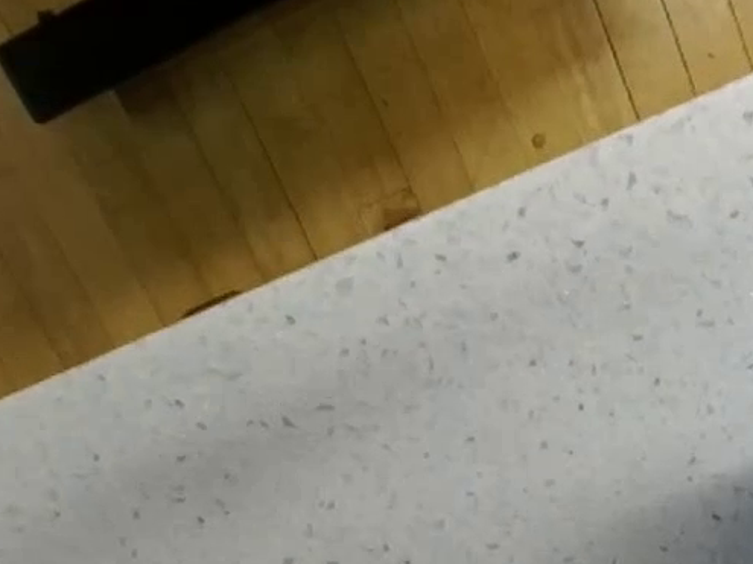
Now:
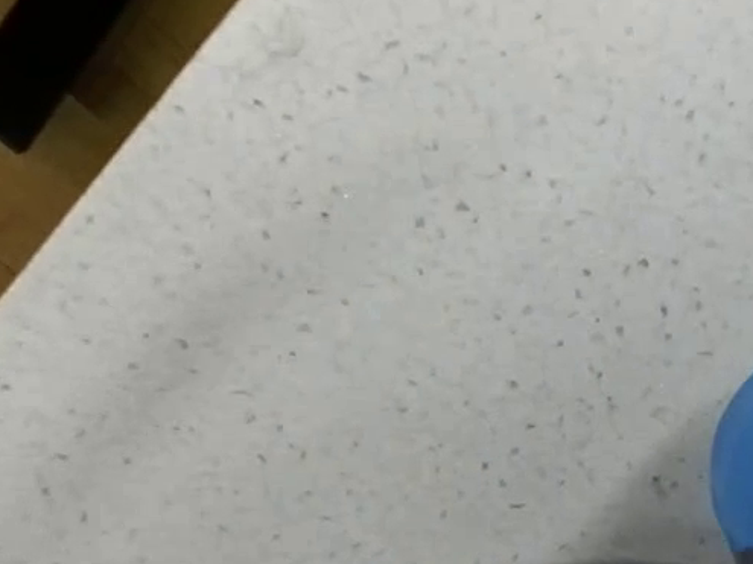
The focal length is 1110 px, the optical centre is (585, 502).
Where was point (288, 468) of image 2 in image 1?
out of view
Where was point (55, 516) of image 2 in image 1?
out of view
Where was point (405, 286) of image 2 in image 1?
out of view
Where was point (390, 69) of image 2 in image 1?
[316, 427]
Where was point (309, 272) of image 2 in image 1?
[164, 563]
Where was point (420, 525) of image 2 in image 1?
out of view
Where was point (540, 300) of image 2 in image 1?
out of view
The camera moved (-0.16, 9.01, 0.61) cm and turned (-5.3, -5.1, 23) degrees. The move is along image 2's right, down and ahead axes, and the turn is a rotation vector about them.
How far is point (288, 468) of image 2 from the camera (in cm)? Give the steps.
In image 1: out of view, so can't triangulate
Estimated depth ≈ 32.6 cm
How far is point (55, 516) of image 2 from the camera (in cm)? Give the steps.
In image 1: out of view, so can't triangulate
Estimated depth ≈ 32.7 cm
